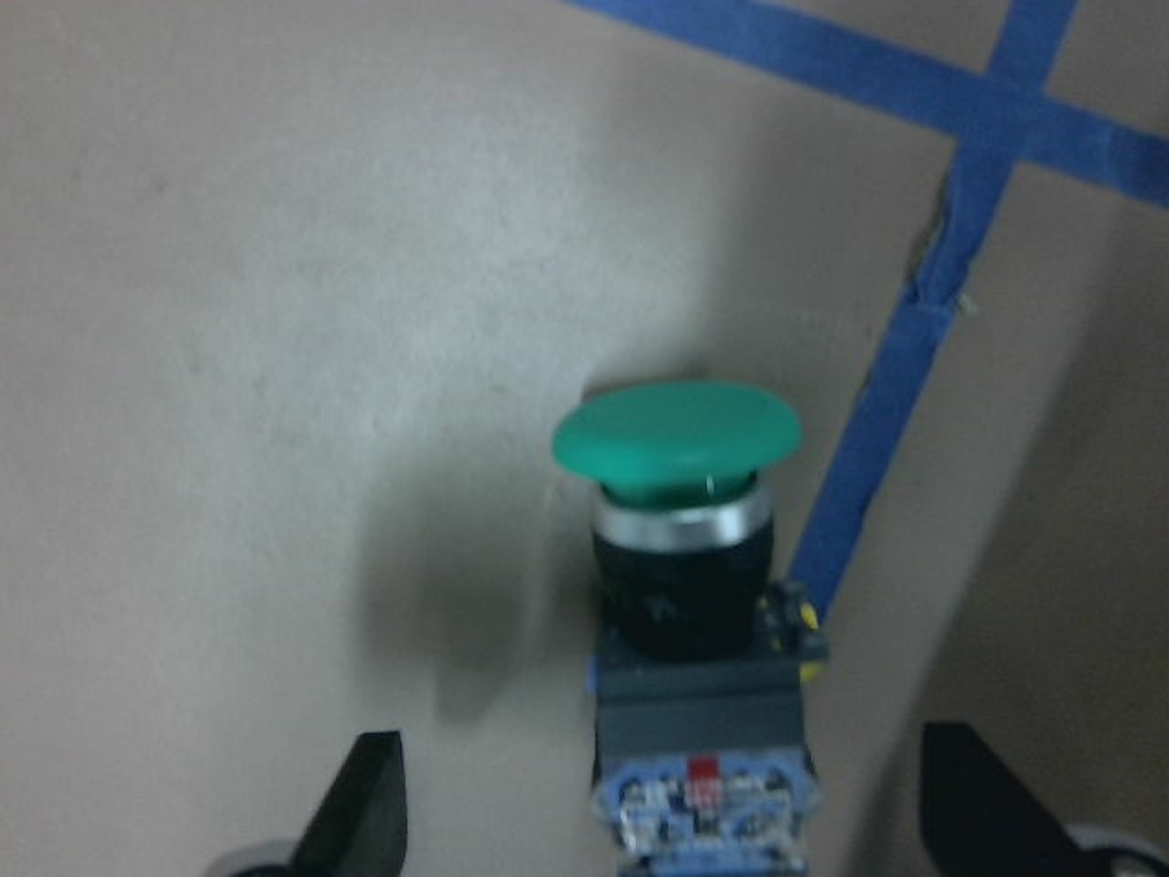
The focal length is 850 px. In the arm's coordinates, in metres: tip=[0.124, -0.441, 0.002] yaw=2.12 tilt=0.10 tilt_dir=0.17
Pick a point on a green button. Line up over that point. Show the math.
Green button: at (680, 443)
Going straight down, the gripper lands at: (655, 745)
Offset right in the picture ≈ 0.004 m
Offset up in the picture ≈ 0.063 m
Picture right, in the arm's axes = (cos(yaw), sin(yaw)) = (cos(2.12), sin(2.12)) = (-0.522, 0.853)
Picture up, in the arm's axes = (-sin(yaw), cos(yaw)) = (-0.853, -0.522)
Move = offset right × picture right + offset up × picture up = 0.004 × (-0.522, 0.853) + 0.063 × (-0.853, -0.522) = (-0.056, -0.029) m
Target = tip + move = (0.124, -0.441) + (-0.056, -0.029) = (0.068, -0.470) m
Distance to move = √((-0.056)² + (-0.029)²) = 0.063 m
Lined up already (within 0.02 m)? 0.063 ≥ 0.02, so no
